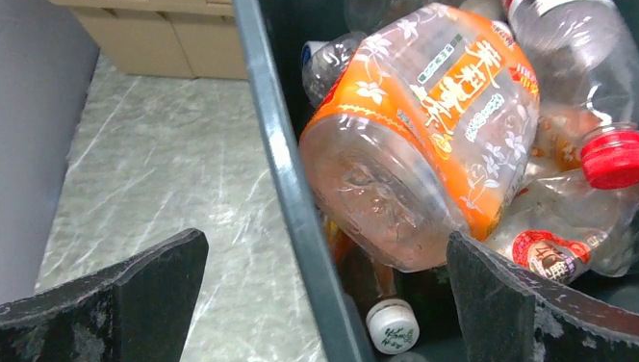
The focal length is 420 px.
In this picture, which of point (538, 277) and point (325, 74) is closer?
point (538, 277)

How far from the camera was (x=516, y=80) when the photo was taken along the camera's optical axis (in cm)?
23.2

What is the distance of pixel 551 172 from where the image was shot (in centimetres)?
25.4

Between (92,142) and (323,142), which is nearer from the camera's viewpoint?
(323,142)

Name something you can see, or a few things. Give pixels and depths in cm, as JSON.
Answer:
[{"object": "bin", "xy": [272, 129], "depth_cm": 15.5}, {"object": "orange-labelled bottle", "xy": [426, 119], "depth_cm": 20.6}]

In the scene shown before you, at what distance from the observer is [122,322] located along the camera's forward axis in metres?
0.094

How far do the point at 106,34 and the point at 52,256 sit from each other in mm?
262

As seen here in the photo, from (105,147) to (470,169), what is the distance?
1.587 ft

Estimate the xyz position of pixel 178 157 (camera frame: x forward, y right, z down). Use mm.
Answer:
(534, -177, -29)

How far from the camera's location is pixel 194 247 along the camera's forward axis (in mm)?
138

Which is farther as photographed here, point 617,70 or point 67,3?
point 67,3

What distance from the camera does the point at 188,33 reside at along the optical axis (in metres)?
0.480

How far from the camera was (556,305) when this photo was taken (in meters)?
0.077

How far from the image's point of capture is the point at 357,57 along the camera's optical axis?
8.02 inches

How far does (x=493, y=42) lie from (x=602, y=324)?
204 millimetres

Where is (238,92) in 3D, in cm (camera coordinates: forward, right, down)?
(57.2, -10.9, -11.9)

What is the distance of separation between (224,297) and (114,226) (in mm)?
158

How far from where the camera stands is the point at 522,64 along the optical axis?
23.8 cm
